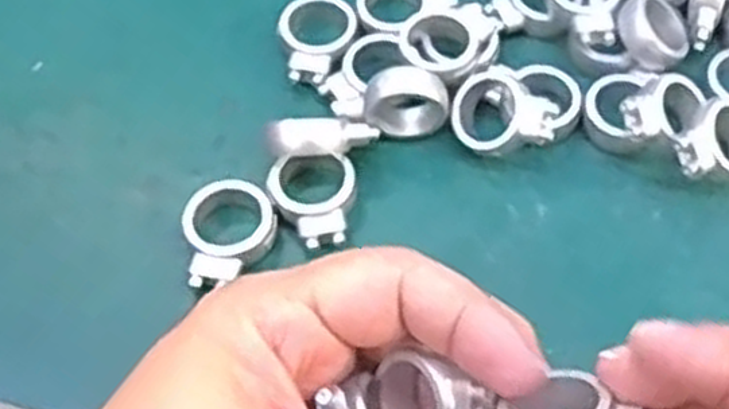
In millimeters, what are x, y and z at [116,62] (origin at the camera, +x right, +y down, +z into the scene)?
(-81, -47, 353)

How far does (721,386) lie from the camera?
0.193 meters

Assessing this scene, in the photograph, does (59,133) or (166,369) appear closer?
(166,369)

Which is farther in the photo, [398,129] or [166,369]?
[398,129]

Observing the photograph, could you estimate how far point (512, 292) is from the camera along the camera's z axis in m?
0.304

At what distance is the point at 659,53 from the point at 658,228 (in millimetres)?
60

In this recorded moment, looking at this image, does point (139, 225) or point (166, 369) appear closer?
point (166, 369)

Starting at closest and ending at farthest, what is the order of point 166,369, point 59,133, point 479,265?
point 166,369
point 479,265
point 59,133

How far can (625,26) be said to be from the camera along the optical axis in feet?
1.072

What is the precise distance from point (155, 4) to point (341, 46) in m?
0.071

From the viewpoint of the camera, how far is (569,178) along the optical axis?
1.045ft

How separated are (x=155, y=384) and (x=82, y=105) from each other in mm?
145

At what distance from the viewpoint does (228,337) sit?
0.742ft

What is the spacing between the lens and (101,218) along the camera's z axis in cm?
32.4

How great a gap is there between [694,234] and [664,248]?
11 millimetres

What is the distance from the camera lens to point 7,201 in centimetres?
32.6

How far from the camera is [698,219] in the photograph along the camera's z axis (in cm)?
31.0

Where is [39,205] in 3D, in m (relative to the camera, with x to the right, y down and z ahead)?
(-0.097, 0.000, 0.327)

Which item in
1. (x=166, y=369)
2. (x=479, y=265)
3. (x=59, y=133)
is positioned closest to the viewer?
(x=166, y=369)

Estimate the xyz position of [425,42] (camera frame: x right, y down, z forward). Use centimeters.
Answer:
(2.0, -5.4, 33.7)

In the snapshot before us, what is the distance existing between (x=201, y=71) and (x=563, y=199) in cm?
12.8

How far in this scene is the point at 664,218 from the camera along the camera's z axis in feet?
1.019

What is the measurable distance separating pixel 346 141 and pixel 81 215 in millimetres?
83
